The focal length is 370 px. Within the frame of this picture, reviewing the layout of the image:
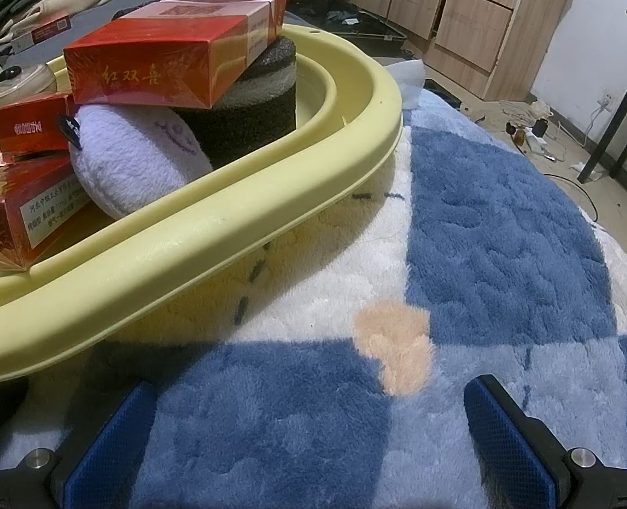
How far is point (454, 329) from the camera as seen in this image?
127mm

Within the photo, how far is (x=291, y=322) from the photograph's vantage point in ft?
0.412

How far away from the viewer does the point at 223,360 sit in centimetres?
11.5

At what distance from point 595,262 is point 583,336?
5.2cm

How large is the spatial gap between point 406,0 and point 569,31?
77.9cm

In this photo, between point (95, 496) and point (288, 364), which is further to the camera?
point (288, 364)

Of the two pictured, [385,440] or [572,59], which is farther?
[572,59]

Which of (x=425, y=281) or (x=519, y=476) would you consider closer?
(x=519, y=476)

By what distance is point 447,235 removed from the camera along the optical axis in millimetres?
158

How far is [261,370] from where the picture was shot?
11.4 cm

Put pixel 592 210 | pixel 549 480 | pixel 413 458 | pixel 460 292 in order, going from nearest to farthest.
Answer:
pixel 549 480
pixel 413 458
pixel 460 292
pixel 592 210

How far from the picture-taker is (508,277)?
143 mm

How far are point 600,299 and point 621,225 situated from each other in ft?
4.200

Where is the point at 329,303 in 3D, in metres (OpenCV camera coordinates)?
(0.006, 0.017, 0.132)

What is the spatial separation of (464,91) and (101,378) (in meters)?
1.648

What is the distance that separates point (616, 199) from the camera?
1.100 m

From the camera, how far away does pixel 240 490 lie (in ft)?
0.289

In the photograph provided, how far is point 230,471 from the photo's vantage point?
92 millimetres

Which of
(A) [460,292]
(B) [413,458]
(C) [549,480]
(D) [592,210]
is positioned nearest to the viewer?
(C) [549,480]

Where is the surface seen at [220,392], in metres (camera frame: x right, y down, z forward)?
(-0.028, 0.042, 0.107)

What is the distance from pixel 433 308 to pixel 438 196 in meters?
0.066

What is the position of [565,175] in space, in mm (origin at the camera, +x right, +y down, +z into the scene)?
(902, -290, 1109)

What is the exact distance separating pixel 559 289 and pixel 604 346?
0.035 metres
